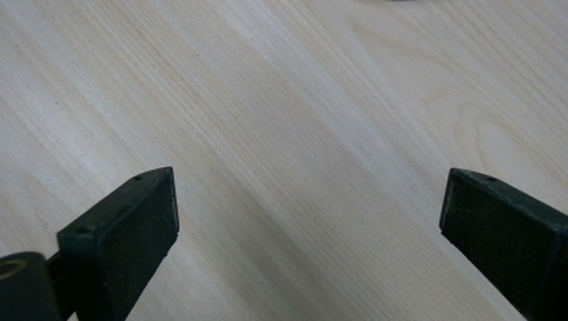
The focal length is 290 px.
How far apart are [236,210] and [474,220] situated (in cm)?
9.7

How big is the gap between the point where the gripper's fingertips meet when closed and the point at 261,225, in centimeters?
4.2

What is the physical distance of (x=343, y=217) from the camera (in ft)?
0.476

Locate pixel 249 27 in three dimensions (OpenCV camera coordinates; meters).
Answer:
(-0.018, -0.071, 0.155)

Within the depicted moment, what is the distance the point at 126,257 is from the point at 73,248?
0.012 meters

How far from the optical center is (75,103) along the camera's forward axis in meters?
0.139

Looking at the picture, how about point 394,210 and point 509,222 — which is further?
point 394,210

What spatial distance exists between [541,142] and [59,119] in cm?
25.5

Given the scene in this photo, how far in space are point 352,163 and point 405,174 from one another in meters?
0.029

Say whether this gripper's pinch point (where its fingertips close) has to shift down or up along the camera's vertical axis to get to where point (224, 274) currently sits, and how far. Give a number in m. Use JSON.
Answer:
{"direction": "down", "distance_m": 0.047}

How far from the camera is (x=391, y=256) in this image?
145 mm

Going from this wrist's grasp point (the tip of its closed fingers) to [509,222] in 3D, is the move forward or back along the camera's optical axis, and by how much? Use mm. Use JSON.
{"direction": "back", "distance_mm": 42}

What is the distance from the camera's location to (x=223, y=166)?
5.61 inches

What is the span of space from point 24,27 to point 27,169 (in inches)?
2.78

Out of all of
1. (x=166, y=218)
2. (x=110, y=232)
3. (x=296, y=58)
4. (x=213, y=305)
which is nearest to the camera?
(x=110, y=232)

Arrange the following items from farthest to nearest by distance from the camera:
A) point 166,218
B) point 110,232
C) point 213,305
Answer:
point 213,305 → point 166,218 → point 110,232

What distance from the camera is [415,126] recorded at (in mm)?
157

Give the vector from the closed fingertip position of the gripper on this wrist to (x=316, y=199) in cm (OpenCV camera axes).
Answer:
(0.8, 1.3, 3.3)

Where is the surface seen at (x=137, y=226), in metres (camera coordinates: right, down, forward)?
(-0.034, 0.016, 0.068)

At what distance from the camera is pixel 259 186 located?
0.143 m

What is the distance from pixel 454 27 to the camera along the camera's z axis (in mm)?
170

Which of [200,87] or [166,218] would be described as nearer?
[166,218]

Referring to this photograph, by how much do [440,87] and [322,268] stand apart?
0.387 ft

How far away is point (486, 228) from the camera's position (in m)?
0.078

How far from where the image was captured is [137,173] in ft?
0.451

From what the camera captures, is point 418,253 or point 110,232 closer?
point 110,232

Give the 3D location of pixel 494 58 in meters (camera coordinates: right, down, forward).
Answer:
(0.124, -0.060, 0.170)
